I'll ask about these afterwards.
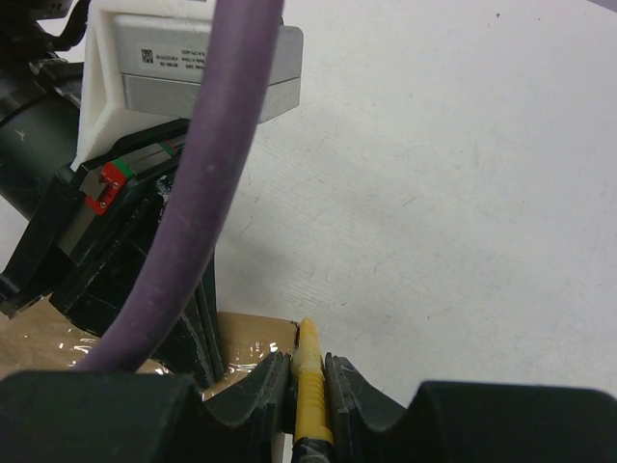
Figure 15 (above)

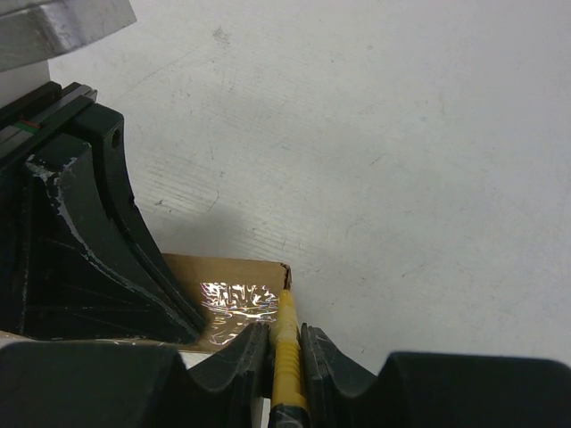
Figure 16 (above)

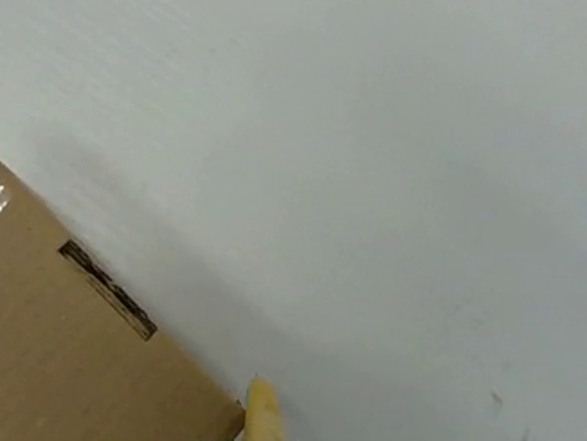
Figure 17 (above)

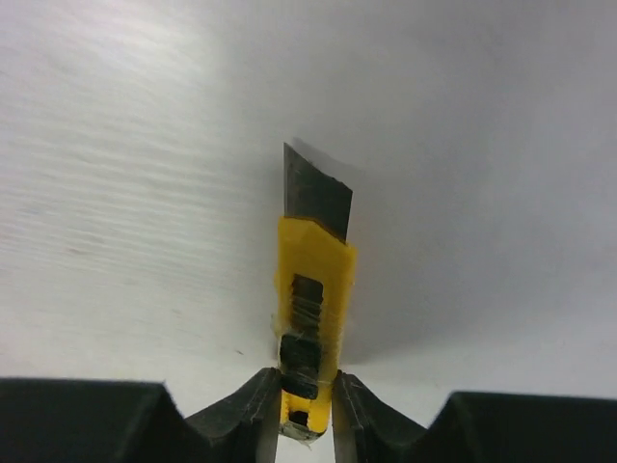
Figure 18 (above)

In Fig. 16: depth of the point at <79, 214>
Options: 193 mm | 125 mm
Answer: 125 mm
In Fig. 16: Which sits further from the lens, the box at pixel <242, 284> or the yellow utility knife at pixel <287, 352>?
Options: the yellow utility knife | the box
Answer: the box
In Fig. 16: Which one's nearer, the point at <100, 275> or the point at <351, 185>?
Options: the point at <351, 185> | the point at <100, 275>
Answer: the point at <100, 275>
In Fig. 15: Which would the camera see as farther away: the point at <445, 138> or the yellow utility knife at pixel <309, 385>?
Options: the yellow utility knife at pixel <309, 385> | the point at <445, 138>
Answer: the point at <445, 138>
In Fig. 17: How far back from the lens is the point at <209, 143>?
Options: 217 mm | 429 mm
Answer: 217 mm
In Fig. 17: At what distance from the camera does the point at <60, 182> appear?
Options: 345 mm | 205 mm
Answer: 205 mm
